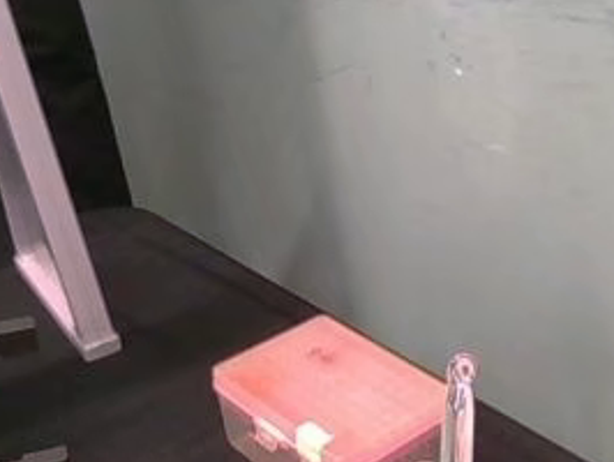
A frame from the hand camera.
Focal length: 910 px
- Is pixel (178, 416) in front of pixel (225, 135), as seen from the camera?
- yes
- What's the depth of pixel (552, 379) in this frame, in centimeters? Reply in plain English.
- 90.0cm.
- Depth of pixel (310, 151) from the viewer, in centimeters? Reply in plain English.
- 112.0cm or so.
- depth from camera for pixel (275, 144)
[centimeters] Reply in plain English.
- About 117.8cm.
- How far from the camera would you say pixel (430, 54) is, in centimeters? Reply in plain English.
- I'd say 88.7cm.
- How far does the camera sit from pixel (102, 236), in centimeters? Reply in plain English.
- It's roughly 82.3cm from the lens.
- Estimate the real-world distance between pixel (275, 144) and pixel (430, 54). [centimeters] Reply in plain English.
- My estimate is 33.5cm.
